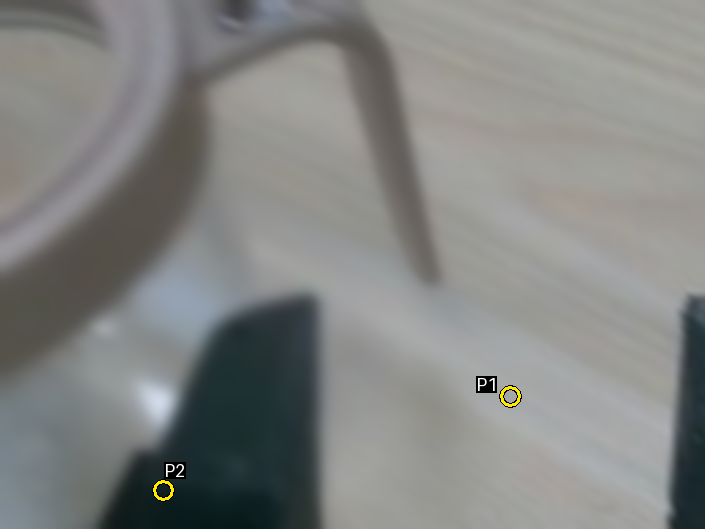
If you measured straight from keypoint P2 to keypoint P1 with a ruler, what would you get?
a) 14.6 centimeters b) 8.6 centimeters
a
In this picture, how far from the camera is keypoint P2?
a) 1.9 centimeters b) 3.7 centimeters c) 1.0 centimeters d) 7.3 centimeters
d
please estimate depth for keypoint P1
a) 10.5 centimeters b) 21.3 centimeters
b
